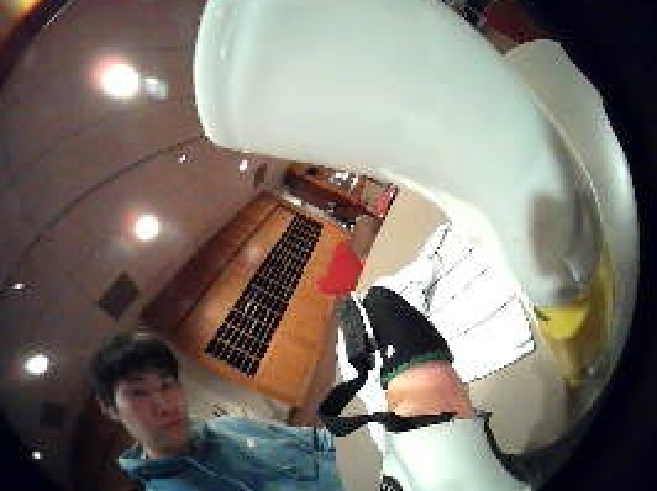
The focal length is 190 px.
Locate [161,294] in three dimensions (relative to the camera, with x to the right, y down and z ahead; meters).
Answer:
(-2.955, 0.888, 2.588)

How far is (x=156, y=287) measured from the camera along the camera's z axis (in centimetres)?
247.2

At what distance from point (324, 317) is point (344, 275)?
2.286 metres

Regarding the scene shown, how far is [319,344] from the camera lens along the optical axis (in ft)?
10.387

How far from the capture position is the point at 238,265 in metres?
3.561

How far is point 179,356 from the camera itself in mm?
2268

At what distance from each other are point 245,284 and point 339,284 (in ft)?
8.198

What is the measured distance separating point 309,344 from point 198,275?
243.7 centimetres

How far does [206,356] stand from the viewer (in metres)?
2.365

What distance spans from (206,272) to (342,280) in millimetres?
2937

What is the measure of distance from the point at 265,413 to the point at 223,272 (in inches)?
103.72

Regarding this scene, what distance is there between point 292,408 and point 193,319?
2221 millimetres

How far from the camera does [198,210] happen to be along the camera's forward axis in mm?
2876

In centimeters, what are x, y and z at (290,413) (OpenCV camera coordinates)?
(-55.7, 271.9, 238.2)

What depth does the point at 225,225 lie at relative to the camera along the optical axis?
3.999 meters

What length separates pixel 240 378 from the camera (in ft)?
7.782

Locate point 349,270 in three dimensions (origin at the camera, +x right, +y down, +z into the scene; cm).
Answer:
(17.7, 20.5, 158.8)

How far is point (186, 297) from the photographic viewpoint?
2771 mm
